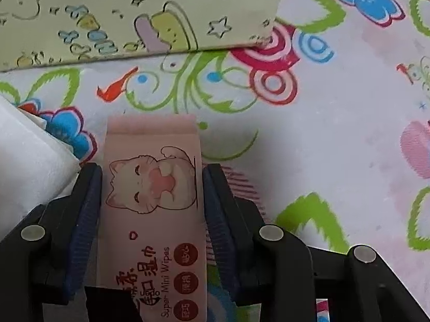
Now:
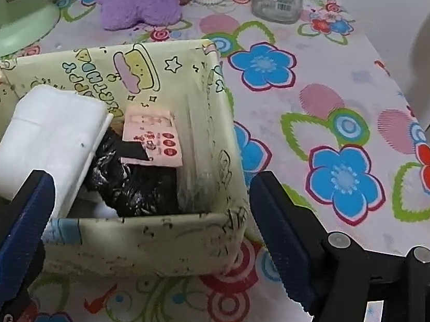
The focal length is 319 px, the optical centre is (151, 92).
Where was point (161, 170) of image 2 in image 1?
out of view
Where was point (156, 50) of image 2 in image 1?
out of view
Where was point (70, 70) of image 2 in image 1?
out of view
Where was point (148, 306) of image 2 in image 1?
[179, 86]
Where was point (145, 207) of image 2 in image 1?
out of view
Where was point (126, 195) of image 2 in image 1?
out of view
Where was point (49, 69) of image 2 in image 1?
out of view
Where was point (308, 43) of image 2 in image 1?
out of view
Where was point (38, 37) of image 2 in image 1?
out of view
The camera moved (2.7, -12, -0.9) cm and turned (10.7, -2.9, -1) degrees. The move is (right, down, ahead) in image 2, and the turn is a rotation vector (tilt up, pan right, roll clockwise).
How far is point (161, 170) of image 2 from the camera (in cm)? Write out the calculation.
In image 1: out of view, so can't triangulate
Depth by eye ≈ 21.3 cm
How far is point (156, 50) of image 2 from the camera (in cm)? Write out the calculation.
In image 1: out of view, so can't triangulate
Depth by eye ≈ 25.0 cm
